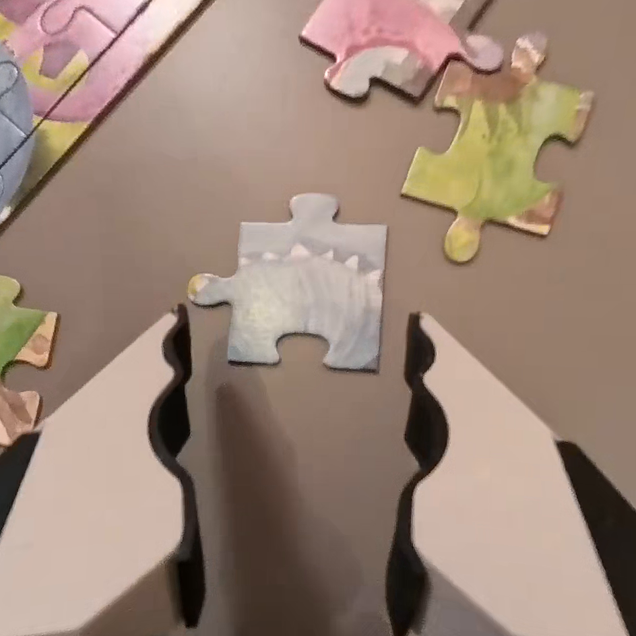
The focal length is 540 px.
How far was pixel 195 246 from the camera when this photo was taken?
178 millimetres

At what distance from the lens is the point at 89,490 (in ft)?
0.253

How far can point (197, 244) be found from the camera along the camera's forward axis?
178 mm

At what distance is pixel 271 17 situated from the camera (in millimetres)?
194

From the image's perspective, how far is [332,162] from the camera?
0.588 feet

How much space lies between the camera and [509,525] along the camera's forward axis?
0.243 ft

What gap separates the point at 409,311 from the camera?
16.6cm

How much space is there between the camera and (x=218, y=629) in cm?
15.1

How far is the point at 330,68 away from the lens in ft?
0.607
